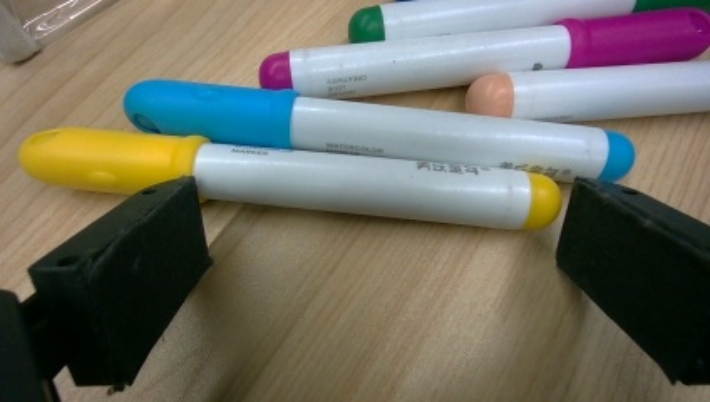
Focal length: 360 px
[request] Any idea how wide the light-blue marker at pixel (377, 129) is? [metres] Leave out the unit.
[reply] 0.013
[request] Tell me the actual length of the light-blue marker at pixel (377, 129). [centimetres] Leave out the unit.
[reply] 13.3
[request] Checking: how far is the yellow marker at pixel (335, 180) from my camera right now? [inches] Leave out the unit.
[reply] 3.4
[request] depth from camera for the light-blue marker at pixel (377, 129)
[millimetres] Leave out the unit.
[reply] 93
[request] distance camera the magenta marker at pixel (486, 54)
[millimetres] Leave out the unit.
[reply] 103
